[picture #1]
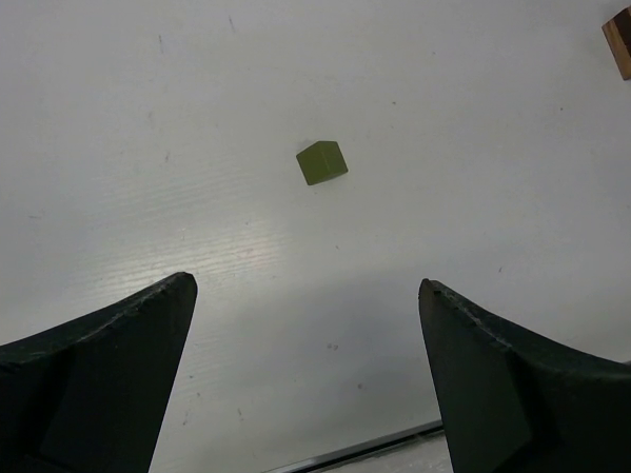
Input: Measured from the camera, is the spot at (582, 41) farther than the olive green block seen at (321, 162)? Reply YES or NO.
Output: YES.
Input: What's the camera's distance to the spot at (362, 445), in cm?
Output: Approx. 34 cm.
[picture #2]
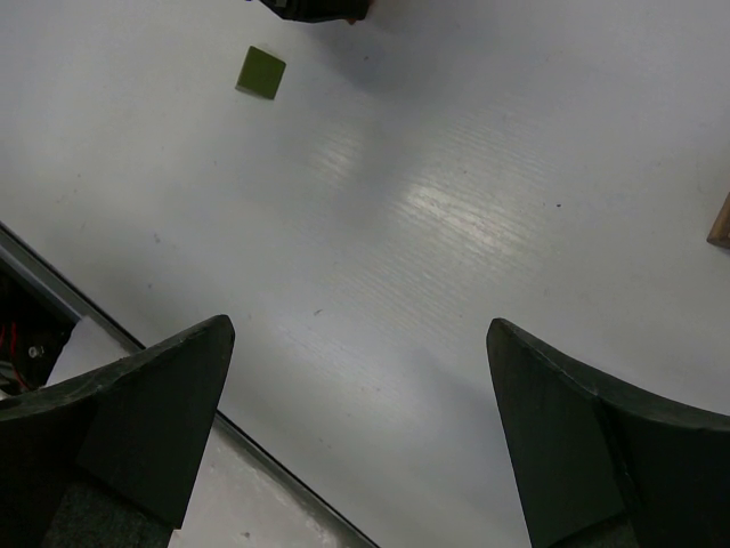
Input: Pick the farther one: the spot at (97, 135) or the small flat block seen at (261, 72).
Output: The spot at (97, 135).
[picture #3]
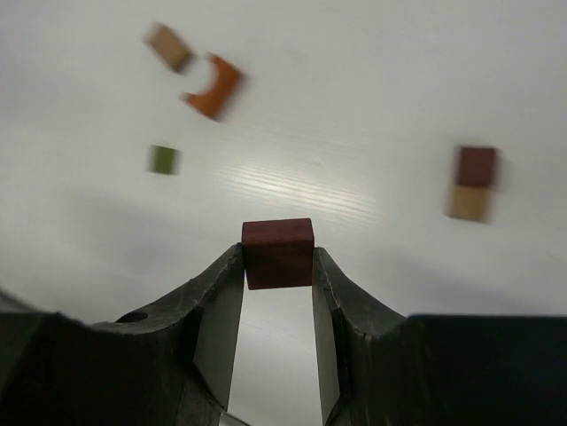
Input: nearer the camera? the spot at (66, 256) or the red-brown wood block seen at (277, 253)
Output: The red-brown wood block seen at (277, 253).
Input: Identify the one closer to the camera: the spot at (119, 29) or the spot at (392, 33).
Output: The spot at (392, 33).
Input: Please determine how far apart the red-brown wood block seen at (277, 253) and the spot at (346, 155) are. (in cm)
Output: Approx. 23 cm.
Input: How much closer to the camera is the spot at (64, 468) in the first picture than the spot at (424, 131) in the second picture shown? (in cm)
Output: 21 cm.
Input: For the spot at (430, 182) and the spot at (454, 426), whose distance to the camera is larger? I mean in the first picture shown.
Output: The spot at (430, 182).
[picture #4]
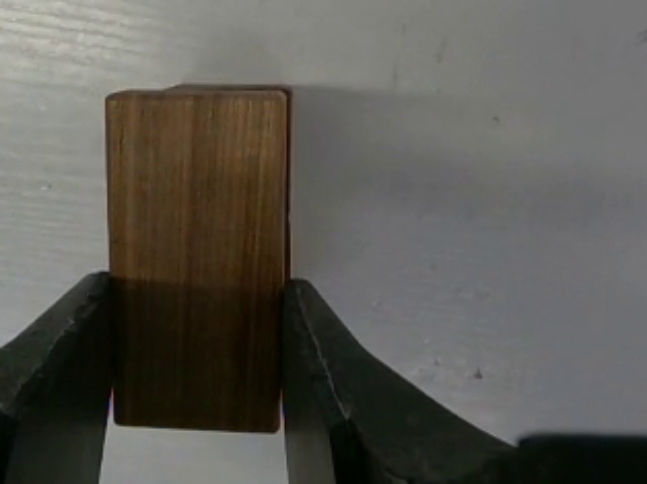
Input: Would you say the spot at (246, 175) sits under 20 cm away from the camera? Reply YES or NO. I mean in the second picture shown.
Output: NO.
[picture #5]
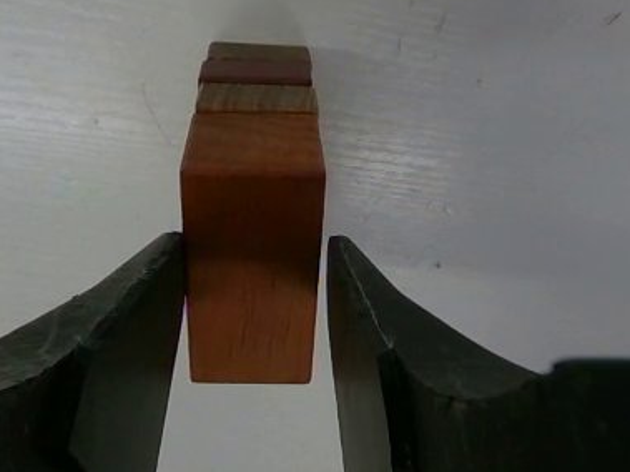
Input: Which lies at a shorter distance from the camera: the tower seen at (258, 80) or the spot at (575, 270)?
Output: The tower seen at (258, 80).
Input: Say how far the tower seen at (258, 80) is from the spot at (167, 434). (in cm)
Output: Approx. 18 cm.
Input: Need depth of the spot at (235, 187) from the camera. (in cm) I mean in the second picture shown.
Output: Approx. 35 cm.
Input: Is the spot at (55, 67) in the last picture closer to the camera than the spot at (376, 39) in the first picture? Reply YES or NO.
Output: YES.
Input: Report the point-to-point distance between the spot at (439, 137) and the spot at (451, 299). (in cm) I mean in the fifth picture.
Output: Approx. 7 cm.
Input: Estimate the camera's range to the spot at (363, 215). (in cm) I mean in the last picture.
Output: Approx. 23 cm.
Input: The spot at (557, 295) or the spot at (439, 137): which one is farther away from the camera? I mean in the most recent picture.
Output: The spot at (557, 295).
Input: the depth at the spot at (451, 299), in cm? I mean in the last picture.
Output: Approx. 25 cm.
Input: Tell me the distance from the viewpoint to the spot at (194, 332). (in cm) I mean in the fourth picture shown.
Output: Approx. 14 cm.
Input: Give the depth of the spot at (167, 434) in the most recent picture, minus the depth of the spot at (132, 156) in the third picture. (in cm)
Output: -16 cm.
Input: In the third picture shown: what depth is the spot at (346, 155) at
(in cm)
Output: Approx. 35 cm.
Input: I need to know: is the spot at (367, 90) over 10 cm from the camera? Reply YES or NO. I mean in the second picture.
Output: YES.
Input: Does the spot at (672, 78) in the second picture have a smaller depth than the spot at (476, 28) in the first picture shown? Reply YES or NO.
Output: YES.
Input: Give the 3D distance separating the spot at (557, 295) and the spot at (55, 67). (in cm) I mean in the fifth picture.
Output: Approx. 20 cm.
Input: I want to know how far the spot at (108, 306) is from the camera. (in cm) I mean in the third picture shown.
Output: Approx. 44 cm.
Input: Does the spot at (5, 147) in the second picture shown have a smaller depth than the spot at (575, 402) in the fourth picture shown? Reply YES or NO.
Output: NO.
